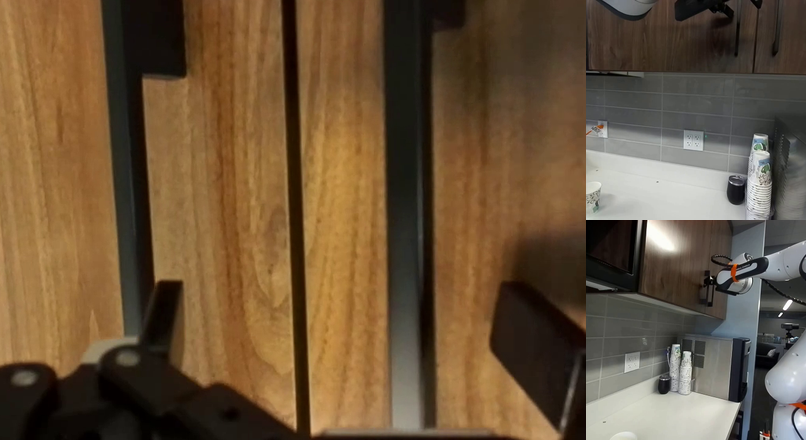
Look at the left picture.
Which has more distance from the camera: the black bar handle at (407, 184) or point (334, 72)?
point (334, 72)
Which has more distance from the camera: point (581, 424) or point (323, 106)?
point (323, 106)
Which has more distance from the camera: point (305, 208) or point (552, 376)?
point (305, 208)
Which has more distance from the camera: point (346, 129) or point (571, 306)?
point (346, 129)
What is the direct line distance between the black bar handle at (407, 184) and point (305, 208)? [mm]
61
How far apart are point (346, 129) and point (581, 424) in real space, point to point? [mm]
121
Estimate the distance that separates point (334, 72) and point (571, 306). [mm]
100
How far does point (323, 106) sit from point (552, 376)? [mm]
108
